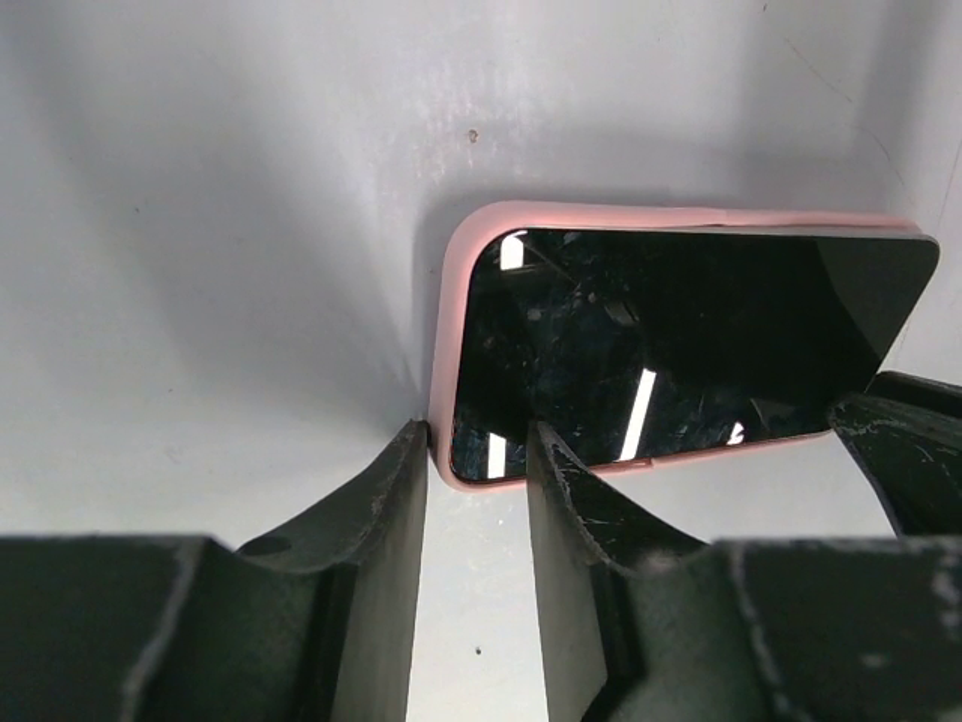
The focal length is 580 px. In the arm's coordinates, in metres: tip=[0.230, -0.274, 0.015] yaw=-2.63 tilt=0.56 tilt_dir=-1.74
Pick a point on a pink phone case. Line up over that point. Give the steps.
Pink phone case: pixel (499, 218)
Where the gripper would land: (477, 425)
Gap right in the image ≈ 0.004 m
Gap up in the image ≈ 0.054 m
Image right, in the arm's axes = (cos(yaw), sin(yaw)) = (cos(-2.63), sin(-2.63)) = (-0.872, -0.490)
Image up, in the arm's axes = (-sin(yaw), cos(yaw)) = (0.490, -0.872)
Move = gap right × image right + gap up × image up = 0.004 × (-0.872, -0.490) + 0.054 × (0.490, -0.872) = (0.023, -0.049) m
Target = tip + move = (0.230, -0.274) + (0.023, -0.049) = (0.253, -0.323) m
Length of the move = √(0.023² + (-0.049)²) = 0.054 m
Lined up to begin with (within 0.02 m)? 0.054 ≥ 0.02, so no
